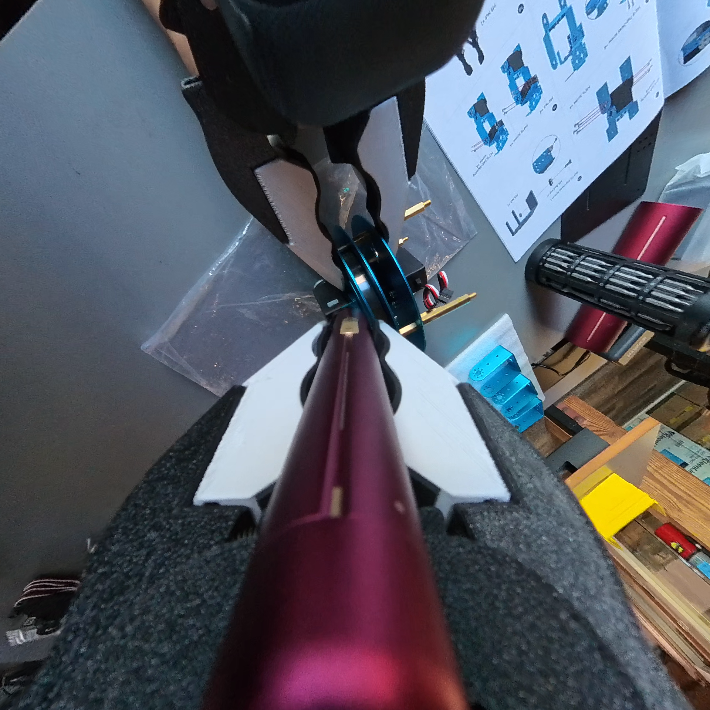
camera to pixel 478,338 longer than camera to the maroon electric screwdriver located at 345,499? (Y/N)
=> Y
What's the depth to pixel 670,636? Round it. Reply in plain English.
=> It's about 486 centimeters away.
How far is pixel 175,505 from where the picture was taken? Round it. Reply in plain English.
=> About 6 centimeters from the camera.
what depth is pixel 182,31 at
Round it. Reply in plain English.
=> Estimated at 10 centimeters.
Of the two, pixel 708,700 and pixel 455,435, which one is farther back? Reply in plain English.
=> Pixel 708,700, I'd say.
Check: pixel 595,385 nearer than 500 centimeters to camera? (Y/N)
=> Y
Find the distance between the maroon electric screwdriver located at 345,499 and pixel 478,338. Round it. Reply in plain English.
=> Roughly 41 centimeters in a straight line.
